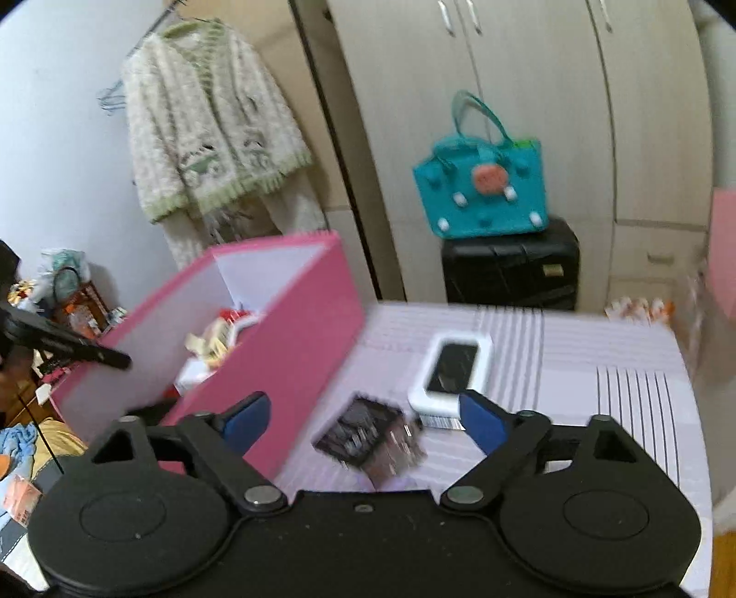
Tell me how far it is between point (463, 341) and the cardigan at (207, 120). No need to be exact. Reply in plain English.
Straight-line distance, point (463, 341) to the cardigan at (207, 120): 38 inches.
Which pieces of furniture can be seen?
A table and a tall cabinet
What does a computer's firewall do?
A firewall filters network traffic to block unwanted connections.
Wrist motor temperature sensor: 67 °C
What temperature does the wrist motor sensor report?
The wrist motor sensor reports 67 °C.
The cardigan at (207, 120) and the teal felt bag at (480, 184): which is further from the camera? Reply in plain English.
Out of the cardigan at (207, 120) and the teal felt bag at (480, 184), the one further from the camera is the cardigan.
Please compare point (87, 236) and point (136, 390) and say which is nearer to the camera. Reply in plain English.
Between point (136, 390) and point (87, 236), the nearer to the camera turns out to be point (136, 390).
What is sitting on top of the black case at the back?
A teal bag with handles is sitting on top of the black case.
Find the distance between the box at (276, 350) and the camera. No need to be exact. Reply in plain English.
The image puts the box at (276, 350) at a depth of 10 inches.
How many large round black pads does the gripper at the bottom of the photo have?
Two round pads
